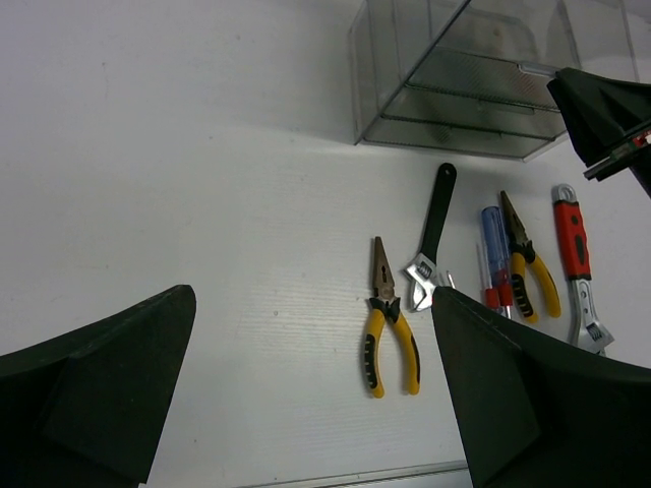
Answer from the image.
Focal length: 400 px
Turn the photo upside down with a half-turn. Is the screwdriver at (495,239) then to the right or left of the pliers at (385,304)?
Left
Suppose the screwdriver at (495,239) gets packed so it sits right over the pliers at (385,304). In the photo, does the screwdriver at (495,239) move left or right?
Left
